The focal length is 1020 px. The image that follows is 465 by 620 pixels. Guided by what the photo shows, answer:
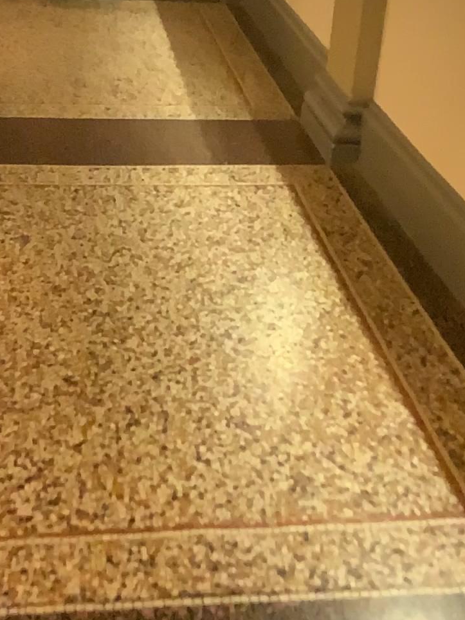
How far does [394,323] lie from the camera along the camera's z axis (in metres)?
2.80

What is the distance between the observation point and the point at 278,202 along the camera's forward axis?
11.5 ft

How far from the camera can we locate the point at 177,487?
215 cm

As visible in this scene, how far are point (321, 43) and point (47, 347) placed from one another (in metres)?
2.62

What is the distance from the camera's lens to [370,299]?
115 inches

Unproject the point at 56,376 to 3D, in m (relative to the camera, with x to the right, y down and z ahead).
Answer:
(-0.43, 0.16, 2.48)

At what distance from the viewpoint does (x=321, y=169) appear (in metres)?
3.83

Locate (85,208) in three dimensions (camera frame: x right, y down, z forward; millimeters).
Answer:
(-489, -341, 3366)

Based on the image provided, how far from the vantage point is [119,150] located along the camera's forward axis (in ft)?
12.6

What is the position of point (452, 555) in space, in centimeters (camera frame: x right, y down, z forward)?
(42, 47, 201)

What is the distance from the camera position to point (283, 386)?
8.24 ft

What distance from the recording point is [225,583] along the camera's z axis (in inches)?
75.3

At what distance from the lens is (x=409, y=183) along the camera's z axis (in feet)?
11.0
